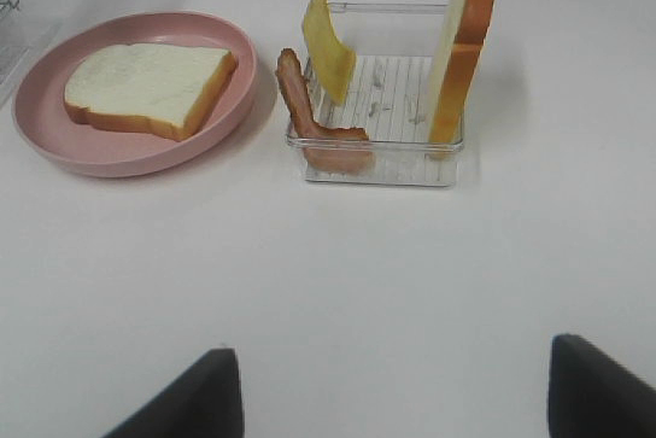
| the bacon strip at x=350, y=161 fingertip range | 352mm. |
